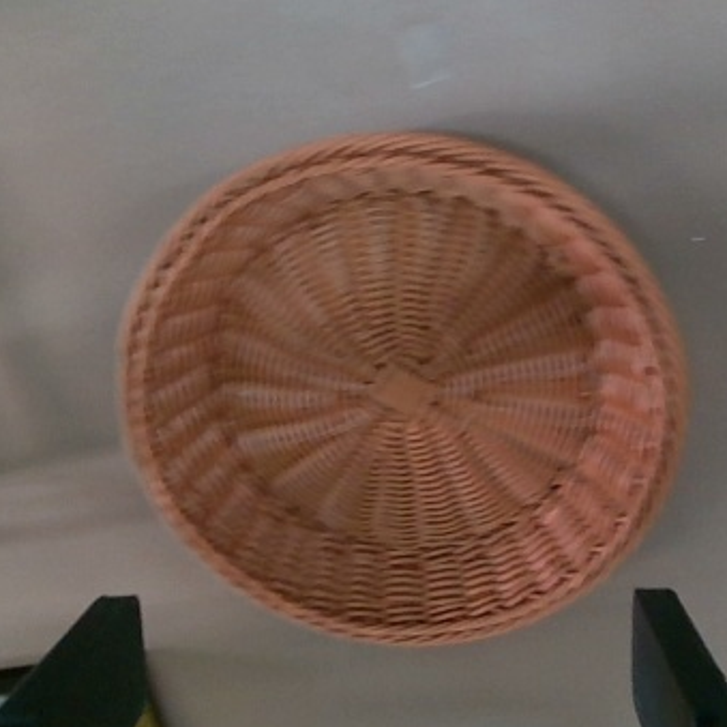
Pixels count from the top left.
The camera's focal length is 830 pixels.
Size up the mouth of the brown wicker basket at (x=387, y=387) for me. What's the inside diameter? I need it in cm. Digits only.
27.4

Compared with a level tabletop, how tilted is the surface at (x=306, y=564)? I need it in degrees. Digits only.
59

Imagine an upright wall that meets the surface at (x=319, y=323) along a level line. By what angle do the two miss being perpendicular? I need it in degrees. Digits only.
2

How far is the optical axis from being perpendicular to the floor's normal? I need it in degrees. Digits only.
66

